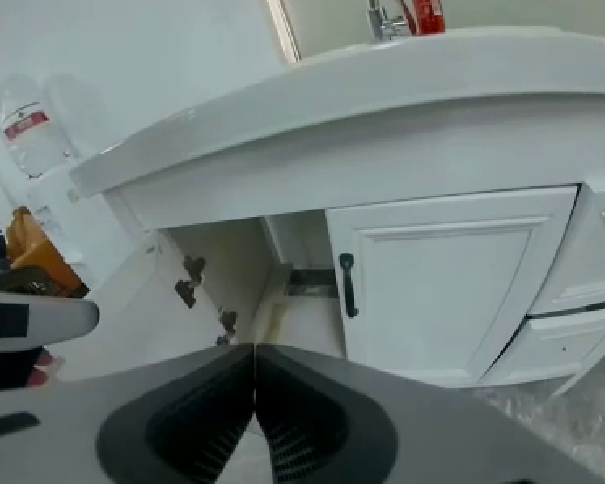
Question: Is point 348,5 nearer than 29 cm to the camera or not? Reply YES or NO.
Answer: NO

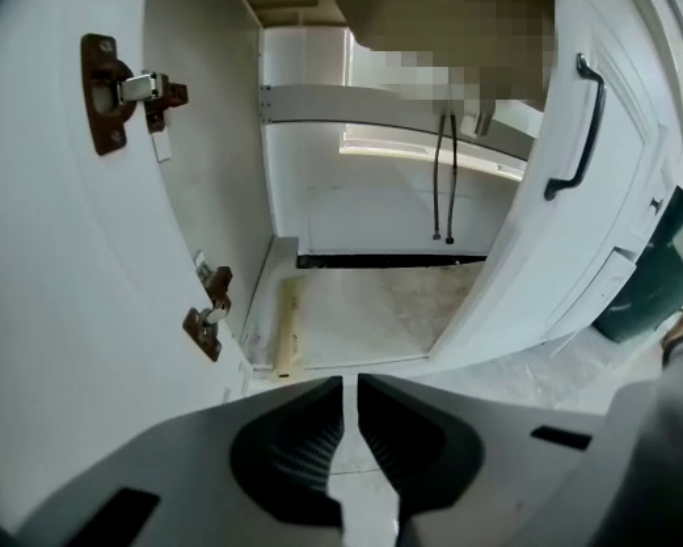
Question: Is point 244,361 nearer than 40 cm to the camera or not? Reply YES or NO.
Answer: YES

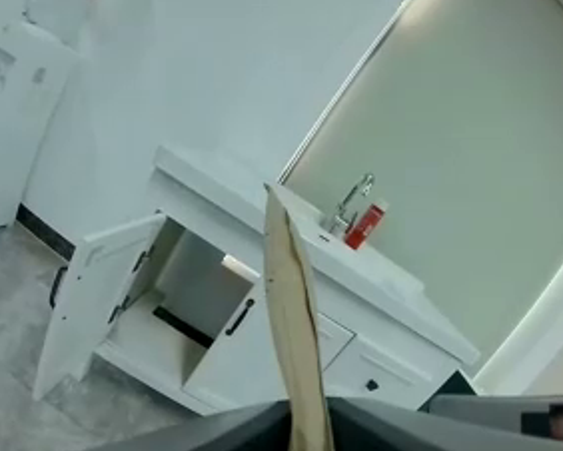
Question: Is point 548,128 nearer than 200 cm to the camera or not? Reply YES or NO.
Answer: YES

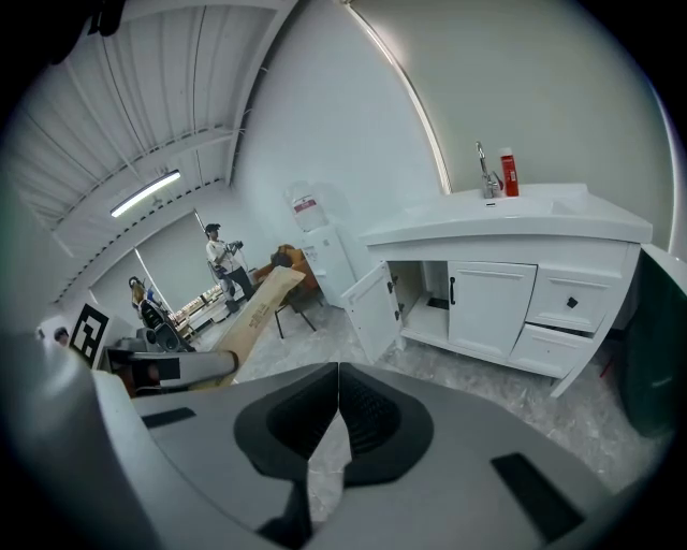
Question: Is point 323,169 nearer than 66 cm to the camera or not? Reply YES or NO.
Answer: NO

